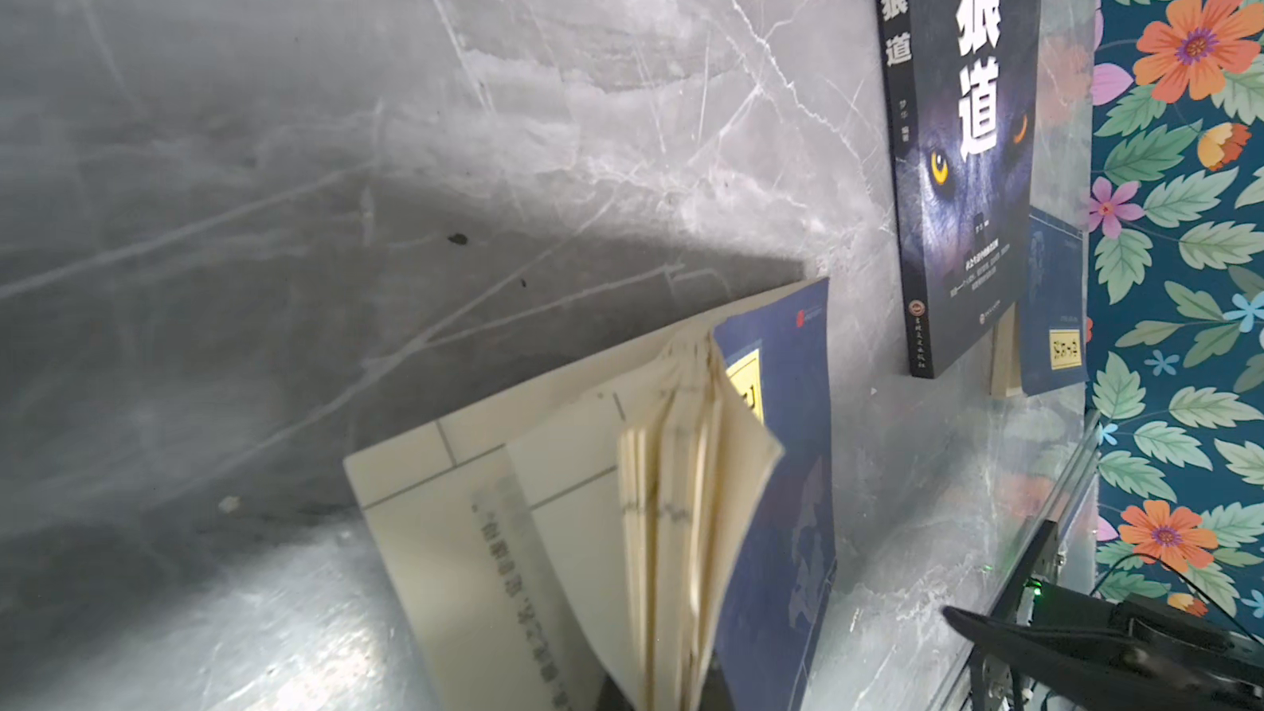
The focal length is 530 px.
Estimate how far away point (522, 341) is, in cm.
14.3
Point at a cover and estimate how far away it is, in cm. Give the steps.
Pixel: (1054, 260)
Edges: (1051, 216), (1052, 388)
Span in pixels = √((1052 − 1051)² + (388 − 216)²) = 172 px
Actual span ≈ 12.9 cm
Distance from the camera = focal length × actual span / span in pixels = 530 × 12.9 / 172 = 39.8 cm
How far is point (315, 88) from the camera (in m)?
0.108
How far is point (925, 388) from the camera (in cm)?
31.6
